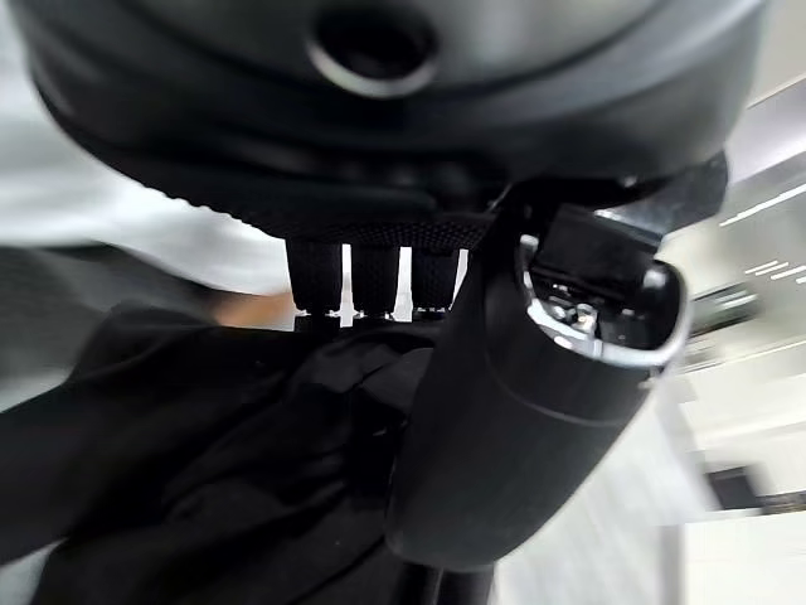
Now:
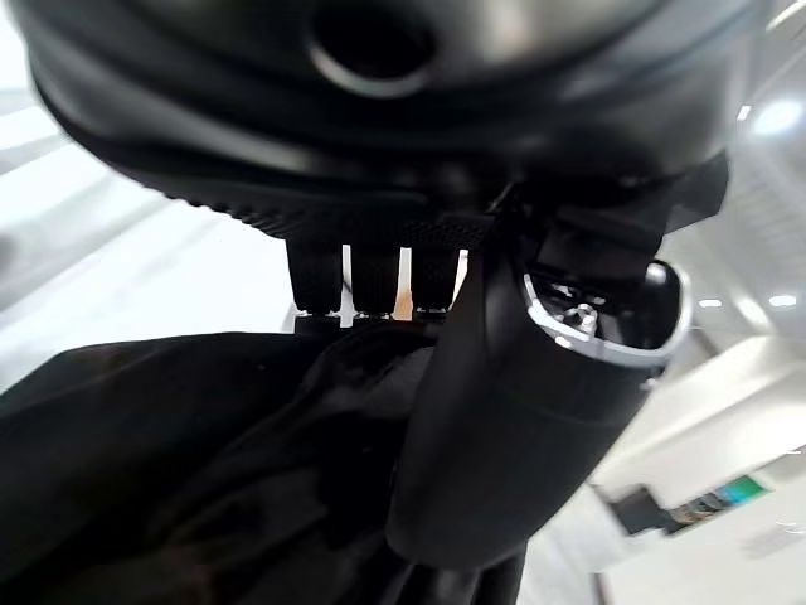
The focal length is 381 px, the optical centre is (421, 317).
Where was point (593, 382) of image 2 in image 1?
on the gripper
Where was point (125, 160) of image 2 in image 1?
on the gripper
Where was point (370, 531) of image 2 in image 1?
hidden
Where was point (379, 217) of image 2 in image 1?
on the gripper
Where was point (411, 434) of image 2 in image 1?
on the gripper
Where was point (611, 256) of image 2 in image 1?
on the gripper
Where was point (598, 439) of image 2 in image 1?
on the gripper
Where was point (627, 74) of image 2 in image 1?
on the gripper
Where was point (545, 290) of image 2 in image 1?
on the gripper
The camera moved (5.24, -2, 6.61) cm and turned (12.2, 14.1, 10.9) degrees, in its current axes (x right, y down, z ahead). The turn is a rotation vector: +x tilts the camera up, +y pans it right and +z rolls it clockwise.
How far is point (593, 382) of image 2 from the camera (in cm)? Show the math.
Match in image 1: it moves with the camera, so can't triangulate
Estimated depth ~ 6.5 cm
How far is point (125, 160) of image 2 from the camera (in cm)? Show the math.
Match in image 1: it moves with the camera, so can't triangulate
Estimated depth ~ 6.1 cm
